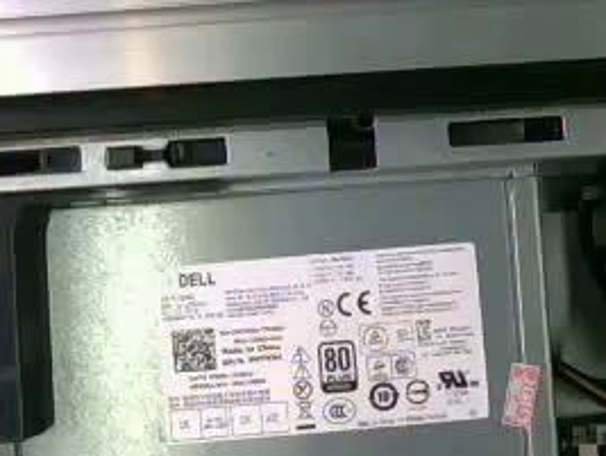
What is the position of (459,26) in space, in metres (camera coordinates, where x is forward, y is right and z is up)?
(0.378, 0.067, 0.086)

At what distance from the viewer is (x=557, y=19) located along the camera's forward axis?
376 millimetres

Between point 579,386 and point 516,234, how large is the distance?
14.3 cm

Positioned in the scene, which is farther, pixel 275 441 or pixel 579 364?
pixel 579 364

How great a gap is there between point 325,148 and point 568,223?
0.185m

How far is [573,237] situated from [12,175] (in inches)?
9.09

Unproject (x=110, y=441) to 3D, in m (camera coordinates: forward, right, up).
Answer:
(0.219, -0.046, -0.051)

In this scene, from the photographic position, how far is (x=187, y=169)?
0.691 feet

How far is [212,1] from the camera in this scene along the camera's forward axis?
0.386m

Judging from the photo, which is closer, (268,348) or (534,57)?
(268,348)

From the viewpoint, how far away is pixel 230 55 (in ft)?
1.261

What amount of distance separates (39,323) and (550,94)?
0.132 meters

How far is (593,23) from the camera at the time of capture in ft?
1.229

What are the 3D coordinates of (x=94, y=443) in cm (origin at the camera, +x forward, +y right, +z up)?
(21.9, -4.9, -5.1)

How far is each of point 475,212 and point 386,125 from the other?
0.031 metres

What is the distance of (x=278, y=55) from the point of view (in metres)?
0.383

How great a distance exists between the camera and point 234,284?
8.59 inches

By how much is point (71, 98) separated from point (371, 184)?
72 mm

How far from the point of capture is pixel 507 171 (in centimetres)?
21.3

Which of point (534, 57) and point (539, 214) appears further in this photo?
point (534, 57)

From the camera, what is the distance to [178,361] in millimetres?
218
